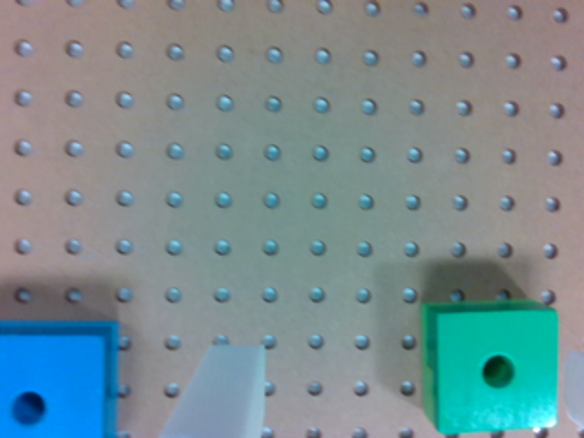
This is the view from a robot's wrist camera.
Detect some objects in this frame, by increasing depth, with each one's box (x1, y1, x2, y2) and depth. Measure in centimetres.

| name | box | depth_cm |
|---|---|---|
| blue block | [0, 321, 119, 438] | 26.6 |
| green block | [422, 299, 558, 434] | 29.6 |

